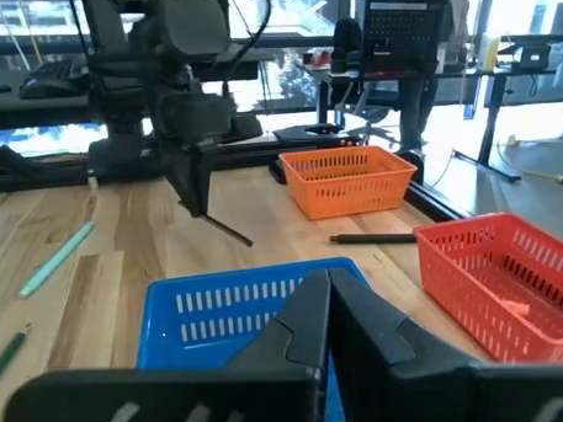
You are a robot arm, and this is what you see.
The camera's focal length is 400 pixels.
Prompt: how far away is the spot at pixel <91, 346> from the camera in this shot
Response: 30.1 centimeters.

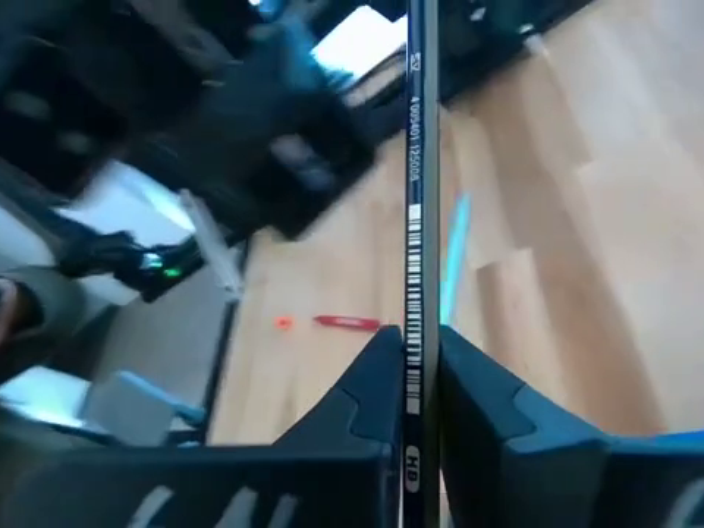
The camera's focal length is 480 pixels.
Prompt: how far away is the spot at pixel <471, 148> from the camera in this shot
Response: 40.2 centimeters.

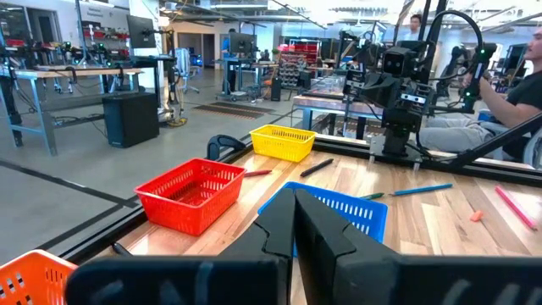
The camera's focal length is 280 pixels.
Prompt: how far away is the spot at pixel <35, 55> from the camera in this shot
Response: 294.1 centimeters.

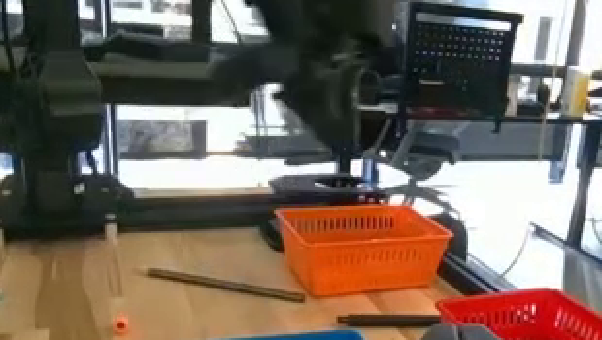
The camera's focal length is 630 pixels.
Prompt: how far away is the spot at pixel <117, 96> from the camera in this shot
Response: 108.8 centimeters.

